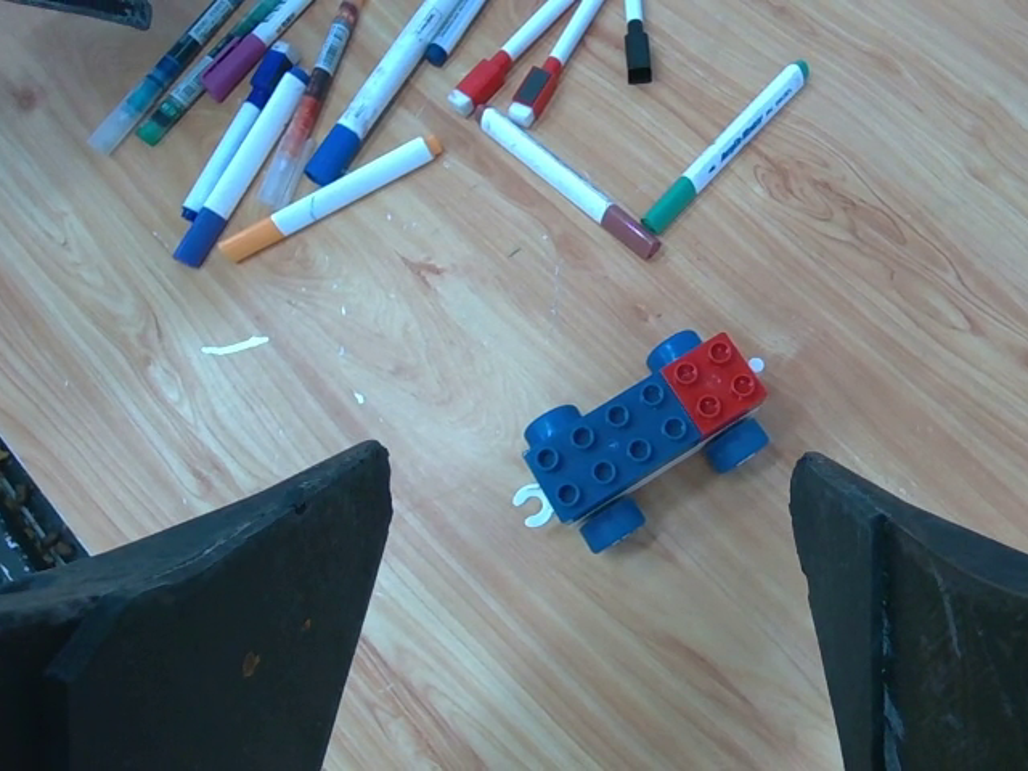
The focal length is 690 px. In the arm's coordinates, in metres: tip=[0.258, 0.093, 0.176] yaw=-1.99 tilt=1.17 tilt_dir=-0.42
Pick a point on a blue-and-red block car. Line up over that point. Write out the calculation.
Blue-and-red block car: pixel (596, 453)
Going straight down, the gripper lands at: (609, 524)
Gap right in the image ≈ -0.003 m
Gap up in the image ≈ 0.025 m
Image right, in the arm's axes = (cos(yaw), sin(yaw)) = (cos(-1.99), sin(-1.99)) = (-0.407, -0.913)
Image up, in the arm's axes = (-sin(yaw), cos(yaw)) = (0.913, -0.407)
Move = gap right × image right + gap up × image up = -0.003 × (-0.407, -0.913) + 0.025 × (0.913, -0.407) = (0.024, -0.007) m
Goal = tip + move = (0.258, 0.093) + (0.024, -0.007) = (0.282, 0.086) m
Length of the move = √(0.024² + (-0.007)²) = 0.025 m
Lined up already (within 0.02 m)? 0.025 ≥ 0.02, so no
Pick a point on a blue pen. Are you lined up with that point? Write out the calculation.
Blue pen: pixel (119, 121)
Going straight down, the gripper lands at: (609, 524)
Gap right in the image ≈ -0.267 m
Gap up in the image ≈ 0.220 m
Image right, in the arm's axes = (cos(yaw), sin(yaw)) = (cos(-1.99), sin(-1.99)) = (-0.407, -0.913)
Image up, in the arm's axes = (-sin(yaw), cos(yaw)) = (0.913, -0.407)
Move = gap right × image right + gap up × image up = -0.267 × (-0.407, -0.913) + 0.220 × (0.913, -0.407) = (0.310, 0.154) m
Goal = tip + move = (0.258, 0.093) + (0.310, 0.154) = (0.568, 0.247) m
Length of the move = √(0.310² + 0.154²) = 0.346 m
Lined up (within 0.02 m)? 0.346 ≥ 0.02, so no
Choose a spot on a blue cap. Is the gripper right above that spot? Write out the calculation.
Blue cap: pixel (336, 151)
Going straight down, the gripper lands at: (609, 524)
Gap right in the image ≈ -0.139 m
Gap up in the image ≈ 0.190 m
Image right, in the arm's axes = (cos(yaw), sin(yaw)) = (cos(-1.99), sin(-1.99)) = (-0.407, -0.913)
Image up, in the arm's axes = (-sin(yaw), cos(yaw)) = (0.913, -0.407)
Move = gap right × image right + gap up × image up = -0.139 × (-0.407, -0.913) + 0.190 × (0.913, -0.407) = (0.230, 0.050) m
Goal = tip + move = (0.258, 0.093) + (0.230, 0.050) = (0.488, 0.143) m
Length of the move = √(0.230² + 0.050²) = 0.235 m
Lined up (within 0.02 m)? 0.235 ≥ 0.02, so no
